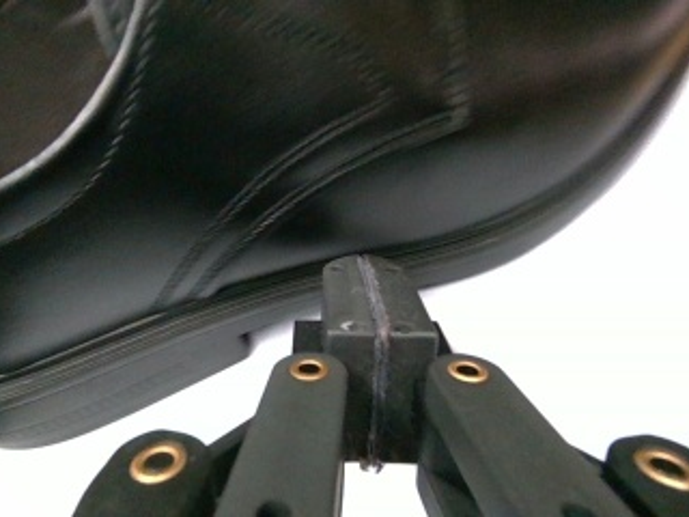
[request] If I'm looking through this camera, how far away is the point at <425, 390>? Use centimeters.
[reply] 7.2 centimeters
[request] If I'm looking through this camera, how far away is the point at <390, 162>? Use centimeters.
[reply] 11.7 centimeters
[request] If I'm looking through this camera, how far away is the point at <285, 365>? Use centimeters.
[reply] 7.2 centimeters
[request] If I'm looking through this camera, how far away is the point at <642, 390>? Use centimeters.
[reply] 12.7 centimeters
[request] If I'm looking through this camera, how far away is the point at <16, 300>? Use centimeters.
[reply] 10.5 centimeters
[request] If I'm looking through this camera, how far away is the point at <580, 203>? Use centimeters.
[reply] 15.6 centimeters
